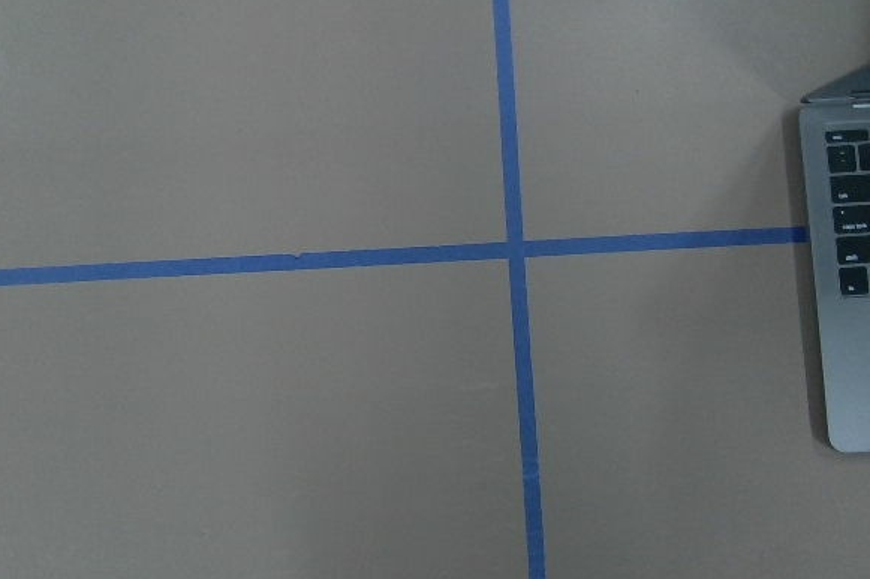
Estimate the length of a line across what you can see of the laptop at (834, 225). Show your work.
Real size ≈ 21.4 cm
Edge pixels: (834, 81), (834, 448)
Size in the image = 448 − 81 = 367 px
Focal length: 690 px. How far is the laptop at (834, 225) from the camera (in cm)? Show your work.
Depth = focal length × real size / size in the image = 690 × 21.4 / 367 = 40.2 cm
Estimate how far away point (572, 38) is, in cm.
42.9
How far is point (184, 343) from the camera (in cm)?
42.0
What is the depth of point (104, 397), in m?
0.418
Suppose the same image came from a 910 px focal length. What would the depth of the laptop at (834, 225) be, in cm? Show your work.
Depth = focal length × real size / size in the image = 910 × 21.4 / 367 = 53.1 cm
